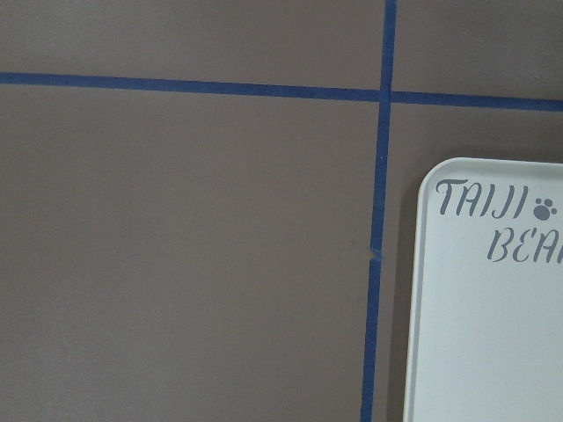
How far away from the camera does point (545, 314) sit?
349 mm

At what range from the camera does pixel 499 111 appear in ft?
1.140

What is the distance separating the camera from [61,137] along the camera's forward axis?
14.02 inches

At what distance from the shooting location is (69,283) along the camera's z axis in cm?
35.9

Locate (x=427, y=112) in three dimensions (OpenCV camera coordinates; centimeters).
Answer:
(12.4, -8.6, 34.9)

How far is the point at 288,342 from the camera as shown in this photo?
14.02 inches

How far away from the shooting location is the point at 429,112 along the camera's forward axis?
349 mm

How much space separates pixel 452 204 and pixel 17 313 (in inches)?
15.41

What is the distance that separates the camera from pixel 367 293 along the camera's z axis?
13.92 inches

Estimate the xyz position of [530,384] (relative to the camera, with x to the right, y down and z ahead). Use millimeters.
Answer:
(213, 147, 350)

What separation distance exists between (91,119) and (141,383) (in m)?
0.236

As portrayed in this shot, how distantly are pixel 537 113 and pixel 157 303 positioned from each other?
1.198 feet

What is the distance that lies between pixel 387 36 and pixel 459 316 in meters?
0.247

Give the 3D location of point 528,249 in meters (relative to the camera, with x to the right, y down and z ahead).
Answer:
(0.210, 0.031, 0.348)

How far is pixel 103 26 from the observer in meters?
0.353

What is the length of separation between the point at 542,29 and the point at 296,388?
37.3 centimetres

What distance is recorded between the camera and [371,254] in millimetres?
353

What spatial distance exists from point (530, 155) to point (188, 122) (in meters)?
0.294
